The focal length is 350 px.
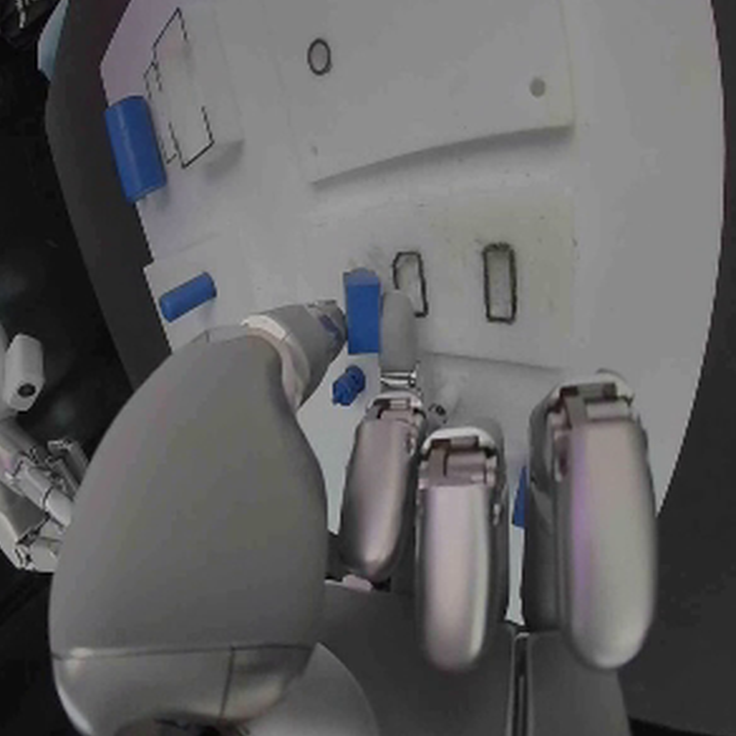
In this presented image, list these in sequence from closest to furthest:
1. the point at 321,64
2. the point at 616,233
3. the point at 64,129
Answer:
the point at 616,233 → the point at 321,64 → the point at 64,129

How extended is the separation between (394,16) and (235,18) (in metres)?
0.10

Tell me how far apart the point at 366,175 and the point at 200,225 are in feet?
0.45

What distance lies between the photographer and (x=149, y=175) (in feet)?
0.64

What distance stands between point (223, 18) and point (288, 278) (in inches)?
4.93

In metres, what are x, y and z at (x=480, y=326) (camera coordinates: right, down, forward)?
(0.043, -0.013, 0.129)

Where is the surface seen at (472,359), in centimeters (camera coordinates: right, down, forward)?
(4.5, -0.3, 14.4)

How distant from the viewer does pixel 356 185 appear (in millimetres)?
141

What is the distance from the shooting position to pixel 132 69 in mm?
187

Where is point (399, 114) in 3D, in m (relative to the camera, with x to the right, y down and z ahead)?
(0.013, -0.074, 0.112)

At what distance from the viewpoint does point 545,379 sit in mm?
128

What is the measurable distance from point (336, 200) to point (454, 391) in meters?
0.09

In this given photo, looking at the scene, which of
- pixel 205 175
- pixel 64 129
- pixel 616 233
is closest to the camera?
pixel 616 233

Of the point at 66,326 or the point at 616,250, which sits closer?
the point at 616,250

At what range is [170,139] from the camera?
17.5cm

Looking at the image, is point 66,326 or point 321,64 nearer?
point 321,64

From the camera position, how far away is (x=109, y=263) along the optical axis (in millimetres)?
345

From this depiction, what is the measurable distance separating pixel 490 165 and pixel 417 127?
28mm

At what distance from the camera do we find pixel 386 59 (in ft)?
0.35

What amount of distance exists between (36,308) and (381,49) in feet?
3.18

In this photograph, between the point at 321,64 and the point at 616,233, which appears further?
the point at 321,64

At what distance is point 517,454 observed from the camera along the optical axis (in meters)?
0.15

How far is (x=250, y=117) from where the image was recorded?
6.11 inches
